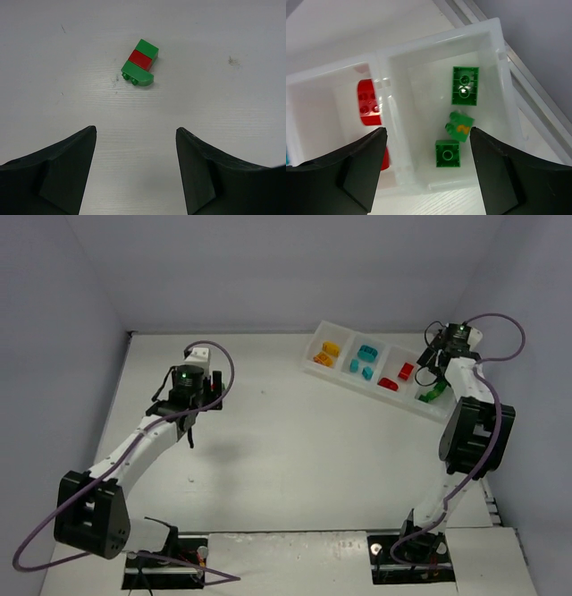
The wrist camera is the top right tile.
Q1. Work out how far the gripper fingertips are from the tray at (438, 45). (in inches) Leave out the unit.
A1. 3.2

